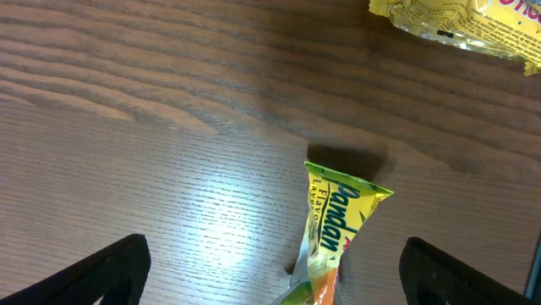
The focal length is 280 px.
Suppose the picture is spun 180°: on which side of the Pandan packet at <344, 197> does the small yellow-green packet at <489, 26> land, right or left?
Left.
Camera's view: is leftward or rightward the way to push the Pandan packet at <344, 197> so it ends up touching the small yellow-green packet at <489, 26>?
Rightward.
